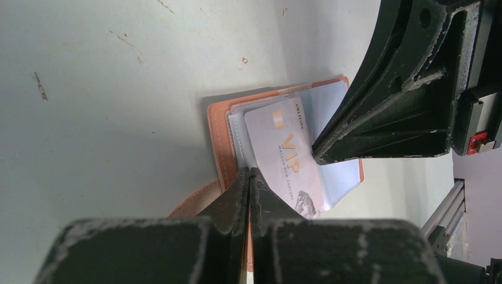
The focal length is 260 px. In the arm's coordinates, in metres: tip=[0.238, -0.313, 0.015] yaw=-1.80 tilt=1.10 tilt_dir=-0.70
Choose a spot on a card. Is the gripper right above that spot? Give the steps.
Card: at (276, 122)
Where the gripper would land: (239, 172)
Error right in the image: about 0.025 m
Error up in the image: about 0.031 m
Image right, in the arm's axes = (cos(yaw), sin(yaw)) = (cos(-1.80), sin(-1.80)) = (-0.227, -0.974)
Image up, in the arm's axes = (-sin(yaw), cos(yaw)) = (0.974, -0.227)
Move = error right * image right + error up * image up = 0.025 * (-0.227, -0.974) + 0.031 * (0.974, -0.227) = (0.025, -0.031) m
Goal = tip + move = (0.238, -0.313) + (0.025, -0.031) = (0.263, -0.344) m
Length of the move = sqrt(0.025^2 + (-0.031)^2) = 0.040 m
Lined up (within 0.02 m)? 0.040 >= 0.02, so no
